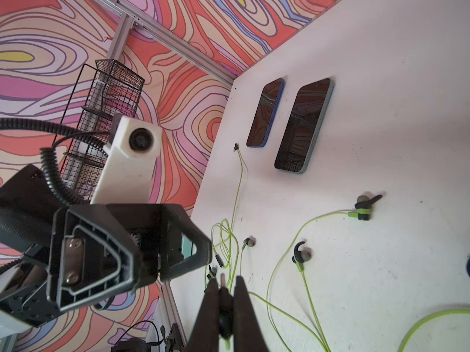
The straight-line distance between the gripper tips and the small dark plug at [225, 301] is 1.7 cm.
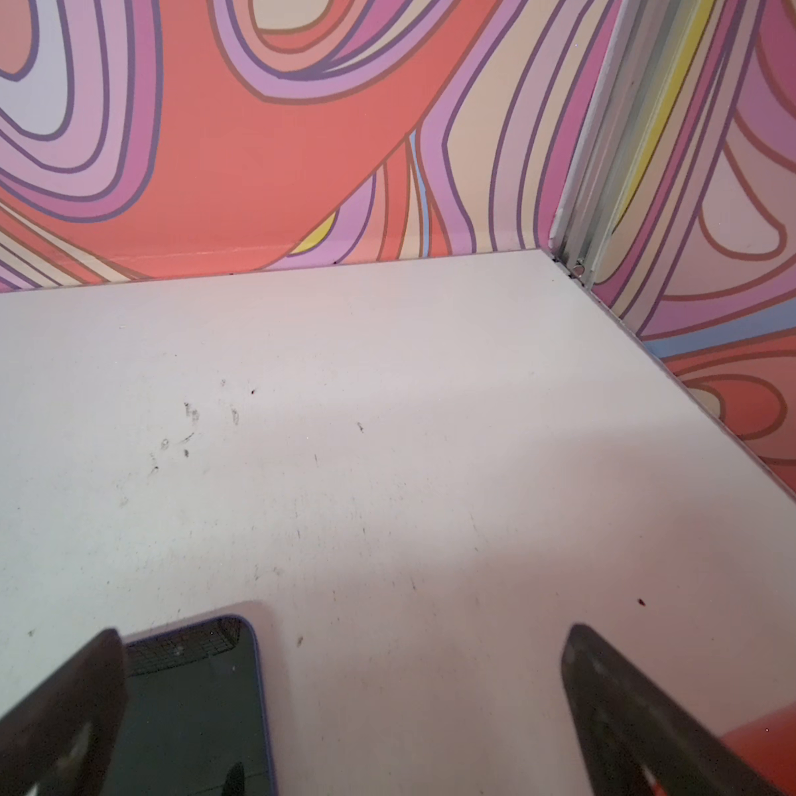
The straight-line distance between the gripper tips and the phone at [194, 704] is 9.6 cm.
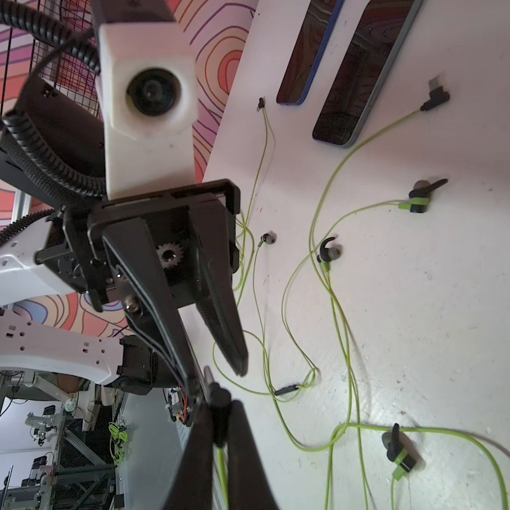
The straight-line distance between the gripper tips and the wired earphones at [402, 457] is 19.2 cm.
